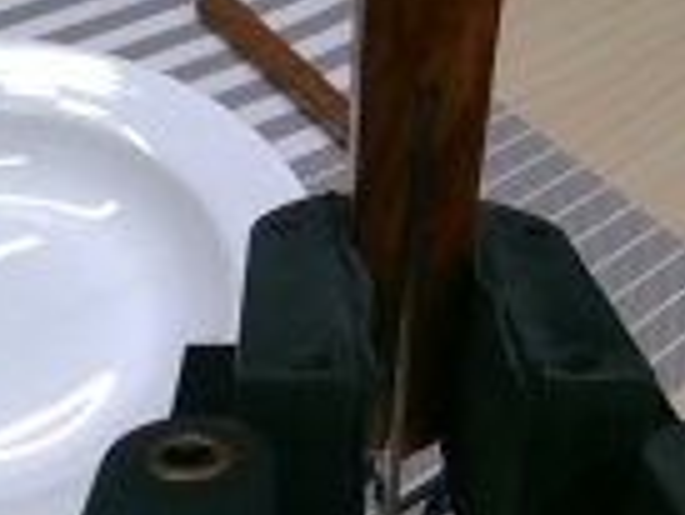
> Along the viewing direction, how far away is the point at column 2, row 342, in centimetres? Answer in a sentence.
The z-distance from the camera to the point at column 2, row 342 is 31.7 centimetres.
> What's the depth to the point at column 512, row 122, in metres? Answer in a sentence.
The point at column 512, row 122 is at a depth of 0.433 metres.
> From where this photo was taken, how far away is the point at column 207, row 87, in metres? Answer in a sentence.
The point at column 207, row 87 lies at roughly 0.421 metres from the camera.
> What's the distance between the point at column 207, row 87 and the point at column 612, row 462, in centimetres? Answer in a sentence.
A straight line from the point at column 207, row 87 to the point at column 612, row 462 would be 35.9 centimetres long.
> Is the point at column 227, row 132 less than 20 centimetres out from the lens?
nope
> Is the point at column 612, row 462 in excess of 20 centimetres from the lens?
nope
